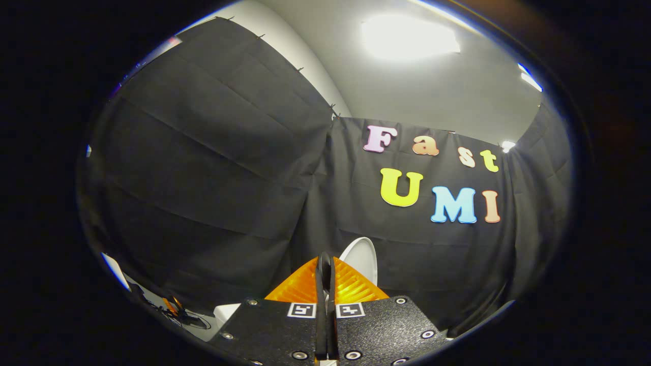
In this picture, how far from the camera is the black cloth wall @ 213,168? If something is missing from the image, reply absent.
56.3 centimeters

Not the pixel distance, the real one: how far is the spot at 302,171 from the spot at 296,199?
20.5 centimeters

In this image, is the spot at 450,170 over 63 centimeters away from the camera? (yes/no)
yes

